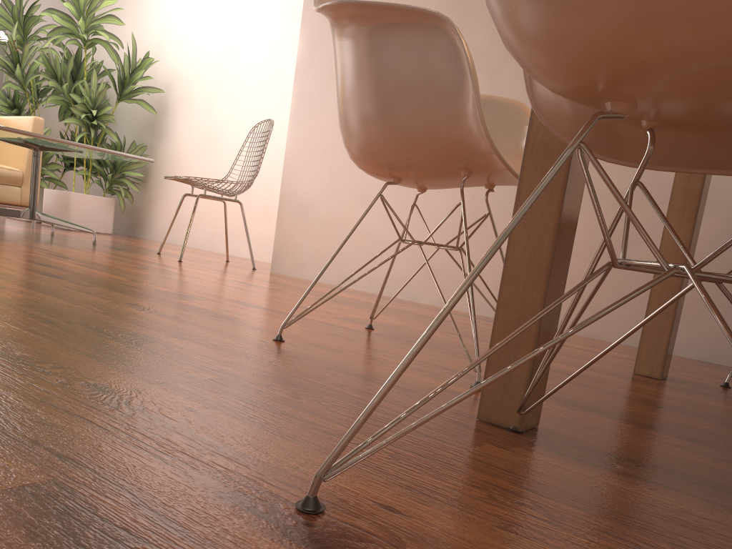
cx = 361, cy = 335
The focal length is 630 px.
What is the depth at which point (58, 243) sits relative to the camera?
3532mm

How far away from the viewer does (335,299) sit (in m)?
2.66

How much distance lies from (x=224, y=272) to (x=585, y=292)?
5.65 ft

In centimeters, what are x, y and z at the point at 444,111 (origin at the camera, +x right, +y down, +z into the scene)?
(17, -44, 125)

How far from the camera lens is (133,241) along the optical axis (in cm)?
492

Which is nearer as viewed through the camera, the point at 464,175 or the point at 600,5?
the point at 600,5

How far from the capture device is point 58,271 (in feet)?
7.22

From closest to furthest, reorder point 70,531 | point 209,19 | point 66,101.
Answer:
1. point 70,531
2. point 209,19
3. point 66,101

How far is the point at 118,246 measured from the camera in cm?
404

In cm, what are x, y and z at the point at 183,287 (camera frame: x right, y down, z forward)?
(-64, -17, 226)

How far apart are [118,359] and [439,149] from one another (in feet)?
2.48

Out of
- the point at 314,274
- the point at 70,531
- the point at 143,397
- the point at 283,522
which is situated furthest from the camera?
the point at 314,274

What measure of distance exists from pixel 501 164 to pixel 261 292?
1416 millimetres

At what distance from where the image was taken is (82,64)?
17.5ft

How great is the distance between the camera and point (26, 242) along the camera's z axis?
325 cm

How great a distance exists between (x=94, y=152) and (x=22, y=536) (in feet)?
12.0

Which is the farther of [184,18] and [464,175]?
[184,18]

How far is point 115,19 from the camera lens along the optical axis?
4872 mm

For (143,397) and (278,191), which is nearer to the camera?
(143,397)

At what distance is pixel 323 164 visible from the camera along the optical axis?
3.44 metres

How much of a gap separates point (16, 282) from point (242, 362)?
1.00m

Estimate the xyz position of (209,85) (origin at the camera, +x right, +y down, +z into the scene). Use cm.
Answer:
(-122, -201, 507)

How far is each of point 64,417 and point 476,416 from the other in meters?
0.61
